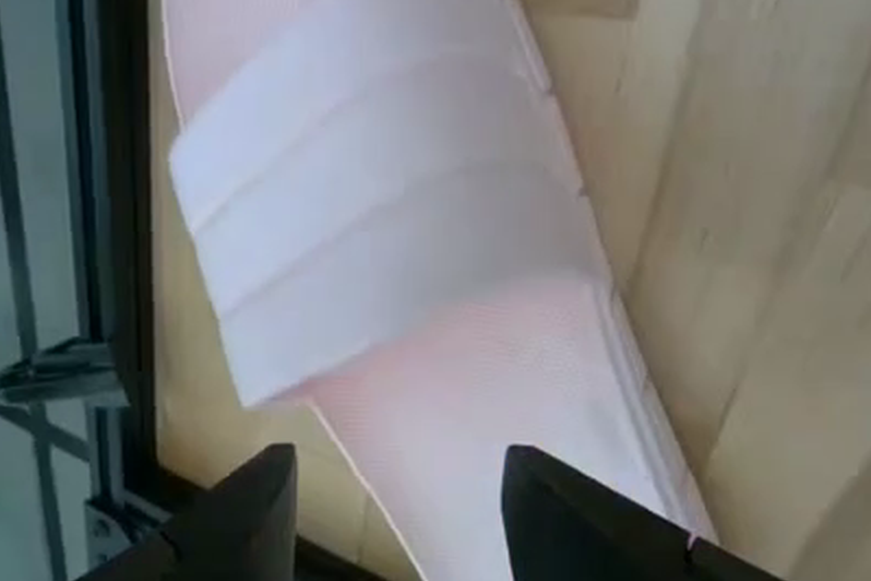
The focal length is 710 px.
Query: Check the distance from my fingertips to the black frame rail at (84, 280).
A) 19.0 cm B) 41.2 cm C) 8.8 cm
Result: A) 19.0 cm
